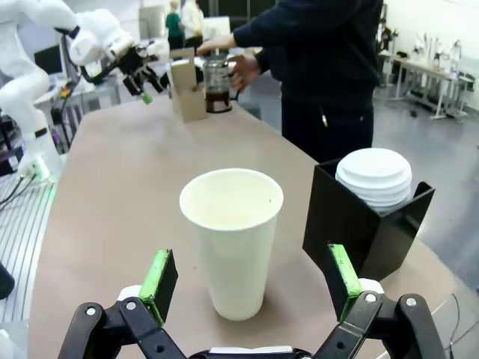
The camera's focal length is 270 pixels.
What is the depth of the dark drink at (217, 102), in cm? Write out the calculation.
Real size ≈ 6.5 cm
Edges: (217, 93), (219, 112)
Apparent size = √((219 − 217)² + (112 − 93)²) = 19 px
Distance from the camera = focal length × real size / apparent size = 270 × 6.5 / 19 = 92.4 cm
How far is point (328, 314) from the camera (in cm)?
29.5
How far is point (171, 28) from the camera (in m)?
4.224
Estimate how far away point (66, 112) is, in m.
1.991
